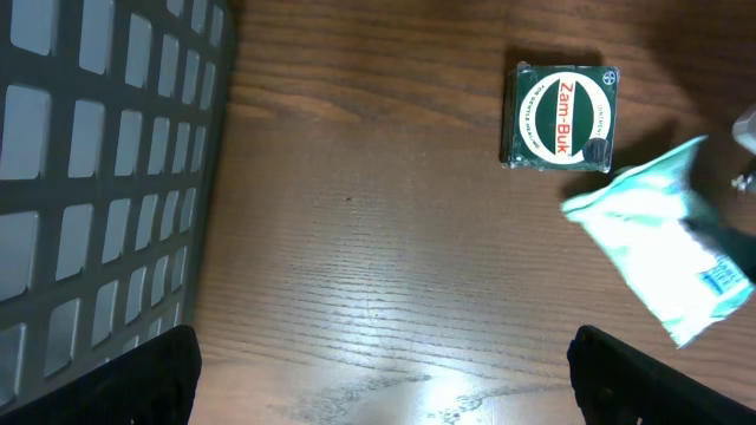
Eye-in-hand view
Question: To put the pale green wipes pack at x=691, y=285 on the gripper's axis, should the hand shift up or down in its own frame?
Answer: It's down.

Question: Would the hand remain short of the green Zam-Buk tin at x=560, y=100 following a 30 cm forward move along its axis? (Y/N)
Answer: N

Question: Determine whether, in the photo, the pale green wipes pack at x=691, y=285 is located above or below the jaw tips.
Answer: The pale green wipes pack at x=691, y=285 appears above the jaw tips in the photo.

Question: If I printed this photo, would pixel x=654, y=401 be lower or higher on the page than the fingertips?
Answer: Pixel x=654, y=401 is lower in the photo.

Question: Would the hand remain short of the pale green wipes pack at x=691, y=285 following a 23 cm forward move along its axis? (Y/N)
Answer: N

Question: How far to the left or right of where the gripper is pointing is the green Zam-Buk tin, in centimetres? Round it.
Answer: It comes to 11 cm right.

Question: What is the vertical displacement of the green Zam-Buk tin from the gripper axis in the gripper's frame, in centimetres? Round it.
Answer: Nudge it 3 cm up.

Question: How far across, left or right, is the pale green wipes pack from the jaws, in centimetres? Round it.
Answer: Probably 19 cm right.

